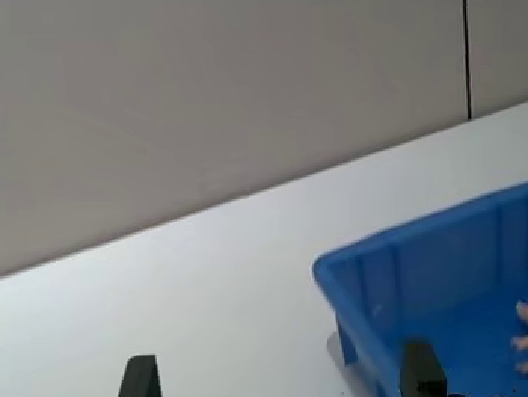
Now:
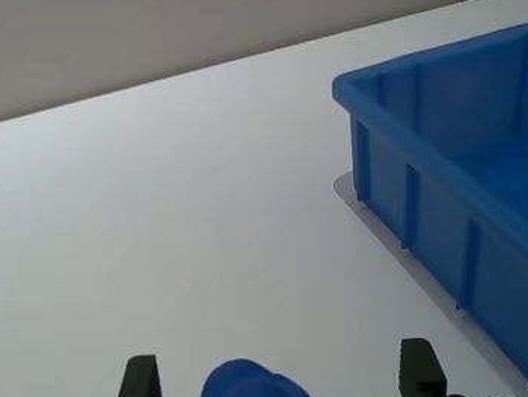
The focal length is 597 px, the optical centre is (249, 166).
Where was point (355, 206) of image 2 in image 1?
[342, 368]
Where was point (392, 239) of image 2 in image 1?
out of view
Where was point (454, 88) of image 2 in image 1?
[430, 258]
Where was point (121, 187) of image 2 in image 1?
[134, 344]
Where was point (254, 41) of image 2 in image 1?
[266, 174]
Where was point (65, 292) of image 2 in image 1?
out of view
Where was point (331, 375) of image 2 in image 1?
out of view
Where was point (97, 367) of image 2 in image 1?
out of view
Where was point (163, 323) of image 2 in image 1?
out of view
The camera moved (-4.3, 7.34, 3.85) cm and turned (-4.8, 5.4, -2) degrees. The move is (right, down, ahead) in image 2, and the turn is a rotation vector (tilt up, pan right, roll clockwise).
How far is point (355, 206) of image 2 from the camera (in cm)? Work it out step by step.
In image 1: (342, 368)
Lens distortion: small
Without the rotation = (342, 368) rotated by (4.8, -5.4, 2) degrees = (277, 314)
Parallax in y = 314 - 206 = 108 px
Pixels from centre = 314 - 166 = 148 px
Depth = (focal length · move down - pixels from centre · move ahead) / parallax = (597 · 7.34 - 148 · 3.85) / 108 = (4381.98 - 569.8) / 108 = 3812.18 / 108 = 35.3 cm
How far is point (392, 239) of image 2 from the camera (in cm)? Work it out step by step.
In image 1: out of view, so can't triangulate
Depth ≈ 32.5 cm
